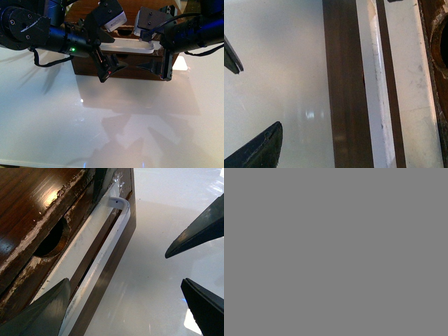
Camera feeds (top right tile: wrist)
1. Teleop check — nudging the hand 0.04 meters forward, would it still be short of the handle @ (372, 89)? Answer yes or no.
No
